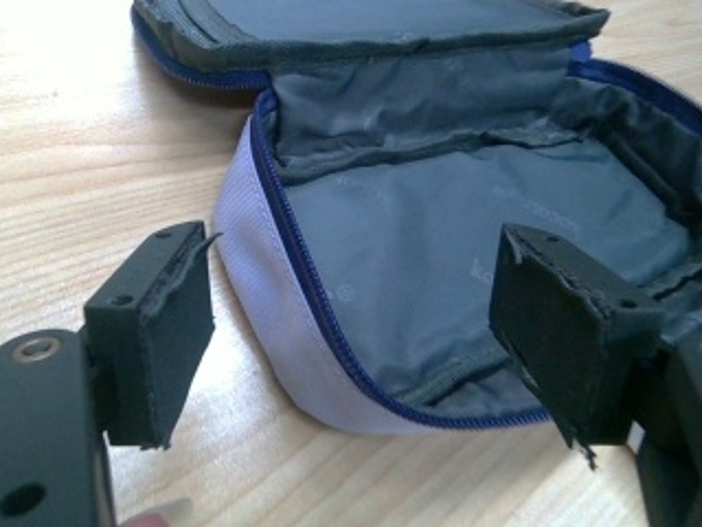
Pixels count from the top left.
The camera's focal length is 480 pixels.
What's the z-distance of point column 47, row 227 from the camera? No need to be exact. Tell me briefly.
The depth of point column 47, row 227 is 148 mm.
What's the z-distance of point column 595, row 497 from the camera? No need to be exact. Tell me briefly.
The depth of point column 595, row 497 is 162 mm.
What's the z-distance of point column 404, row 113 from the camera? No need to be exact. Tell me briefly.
The depth of point column 404, row 113 is 203 mm.
